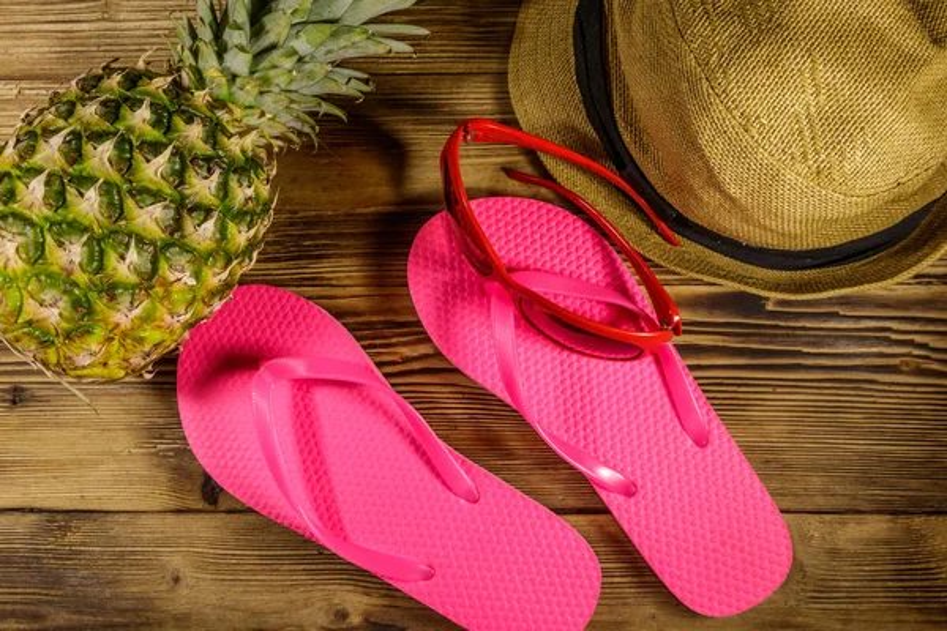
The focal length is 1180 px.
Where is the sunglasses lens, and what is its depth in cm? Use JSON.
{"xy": [584, 336], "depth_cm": 59.6}
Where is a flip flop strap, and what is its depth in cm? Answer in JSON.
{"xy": [299, 485], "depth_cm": 58.3}
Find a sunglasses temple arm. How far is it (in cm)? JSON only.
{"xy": [561, 152], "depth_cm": 54.7}
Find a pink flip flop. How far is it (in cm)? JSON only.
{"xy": [606, 403], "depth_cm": 60.0}
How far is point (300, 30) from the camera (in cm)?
48.9
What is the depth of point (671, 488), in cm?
59.7
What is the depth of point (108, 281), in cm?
47.3
